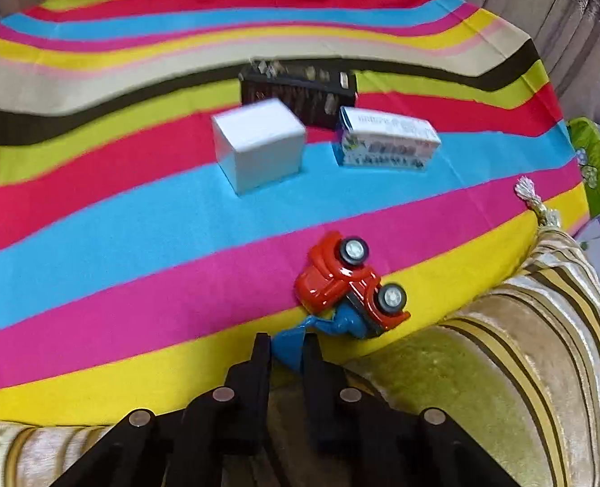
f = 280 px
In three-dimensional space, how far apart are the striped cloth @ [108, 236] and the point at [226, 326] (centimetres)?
9.4cm
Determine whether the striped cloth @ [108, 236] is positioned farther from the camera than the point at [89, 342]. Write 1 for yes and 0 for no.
1
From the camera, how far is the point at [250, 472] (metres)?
0.068m
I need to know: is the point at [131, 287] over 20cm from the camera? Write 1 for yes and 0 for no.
0
